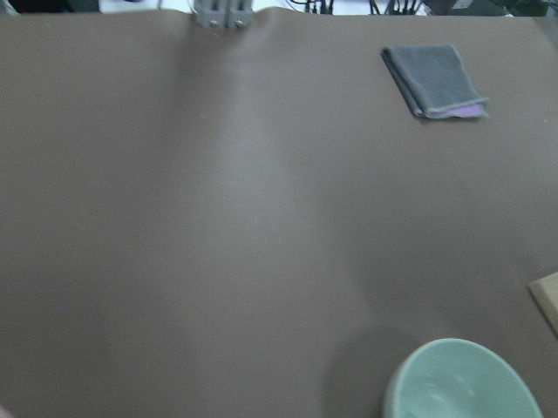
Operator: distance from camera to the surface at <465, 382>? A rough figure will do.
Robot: 38 centimeters.
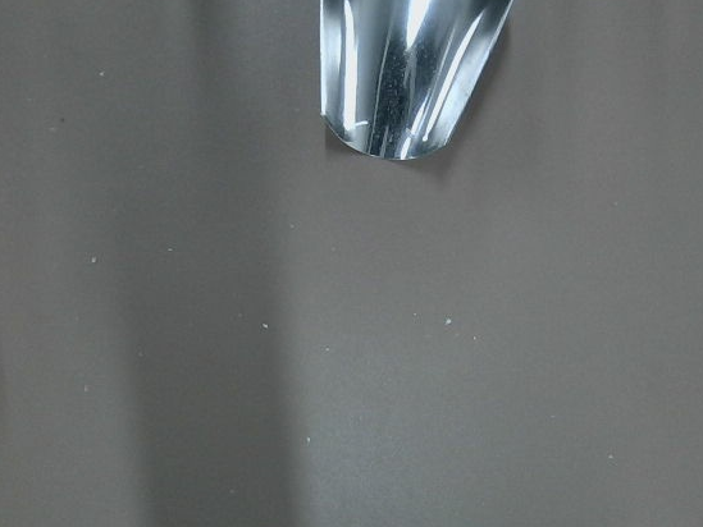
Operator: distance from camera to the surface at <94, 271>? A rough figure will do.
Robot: 33 centimeters.
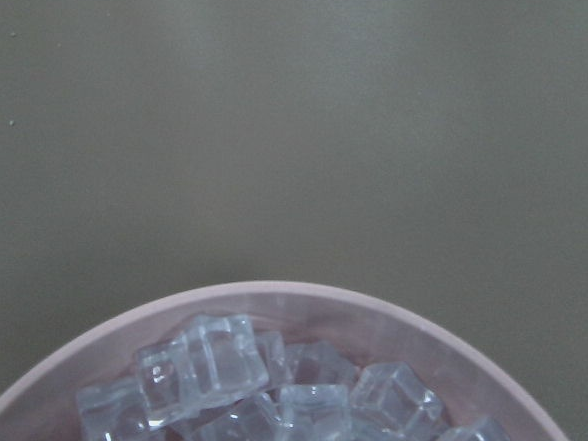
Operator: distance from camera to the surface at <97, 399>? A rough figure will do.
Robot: 18 centimeters.
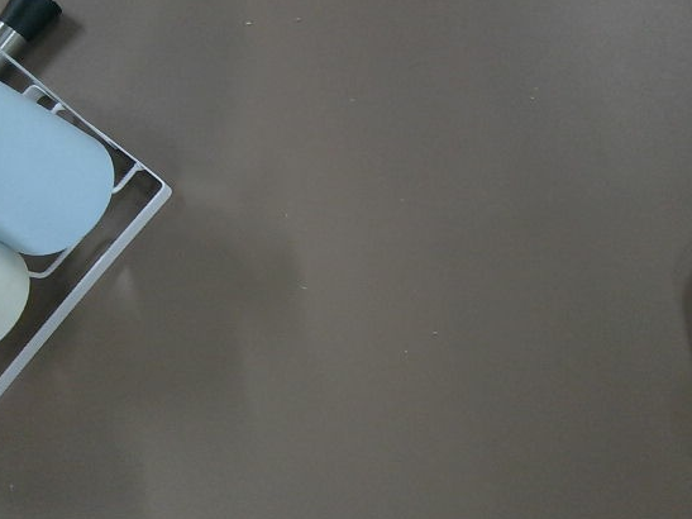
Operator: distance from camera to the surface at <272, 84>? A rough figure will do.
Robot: 42 centimeters.
